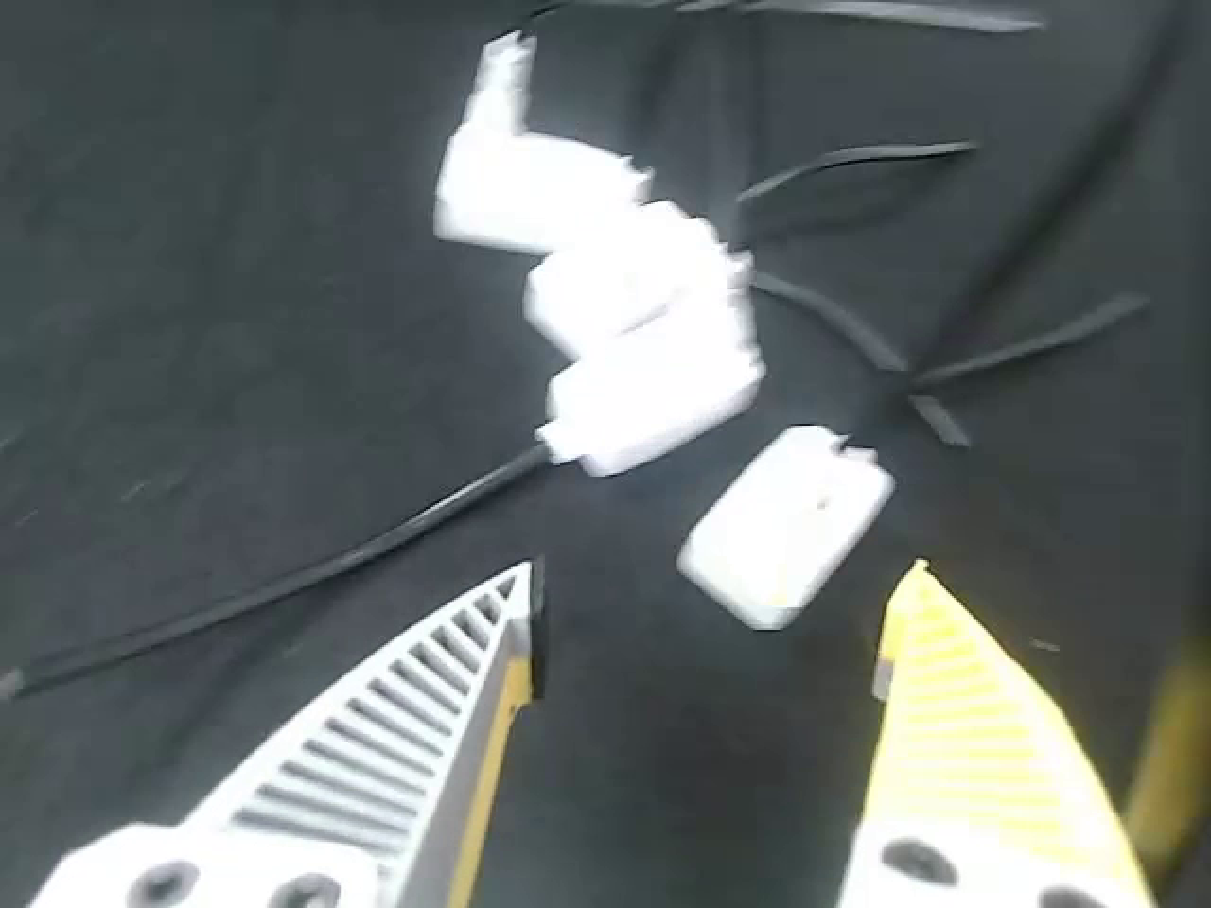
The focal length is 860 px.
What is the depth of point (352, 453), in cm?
22.8
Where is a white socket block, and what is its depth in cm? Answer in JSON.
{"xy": [786, 524], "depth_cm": 20.3}
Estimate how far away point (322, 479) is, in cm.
22.3
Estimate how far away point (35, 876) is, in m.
0.17
